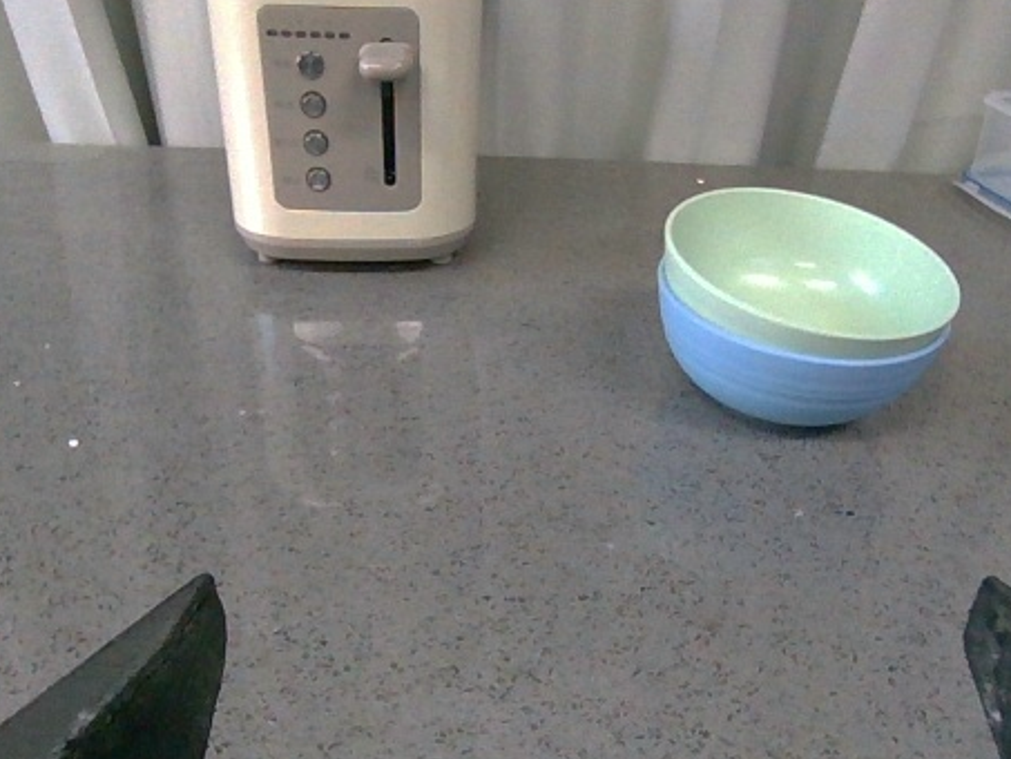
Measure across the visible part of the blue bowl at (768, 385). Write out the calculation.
Actual size: about 11.0 cm
Edges: (665, 333), (912, 385)
Size in pixels = sqrt((912 - 665)^2 + (385 - 333)^2) = 252 px
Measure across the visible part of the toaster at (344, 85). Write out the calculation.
Actual size: about 14.5 cm
Edges: (217, 85), (478, 85)
Size in pixels = 478 - 217 = 261 px
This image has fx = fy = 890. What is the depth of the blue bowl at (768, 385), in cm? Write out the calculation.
Depth = focal length * actual size / size in pixels = 890 * 11.0 / 252 = 38.8 cm
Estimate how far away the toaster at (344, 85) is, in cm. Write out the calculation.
Depth = focal length * actual size / size in pixels = 890 * 14.5 / 261 = 49.4 cm
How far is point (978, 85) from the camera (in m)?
0.762
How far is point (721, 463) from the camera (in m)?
0.396
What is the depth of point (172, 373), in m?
0.444
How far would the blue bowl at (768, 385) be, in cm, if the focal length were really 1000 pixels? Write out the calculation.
Depth = focal length * actual size / size in pixels = 1000 * 11.0 / 252 = 43.7 cm
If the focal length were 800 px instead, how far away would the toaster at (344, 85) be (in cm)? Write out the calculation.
Depth = focal length * actual size / size in pixels = 800 * 14.5 / 261 = 44.4 cm
